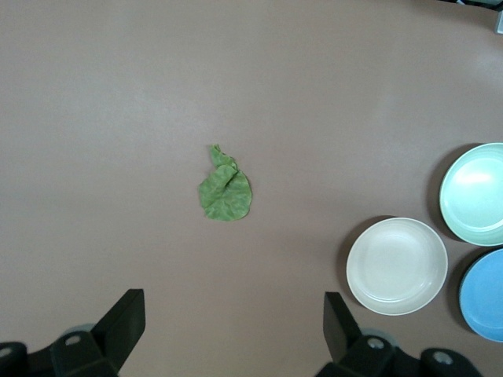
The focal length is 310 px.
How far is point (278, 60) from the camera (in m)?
0.57
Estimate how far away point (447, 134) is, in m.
0.58
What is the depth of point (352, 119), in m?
0.58
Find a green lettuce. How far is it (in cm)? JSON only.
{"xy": [225, 192], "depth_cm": 58.8}
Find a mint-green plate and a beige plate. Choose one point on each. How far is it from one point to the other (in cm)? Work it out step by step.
Mint-green plate: pixel (475, 194), depth ≈ 58.9 cm
Beige plate: pixel (396, 265), depth ≈ 60.8 cm
Offset across the image ≈ 20.4 cm
Depth offset = 60.8 - 58.9 = 1.9 cm
Straight-line distance = √(offset across the image² + depth offset²) = √(20.4² + 1.9²) = 20.5 cm
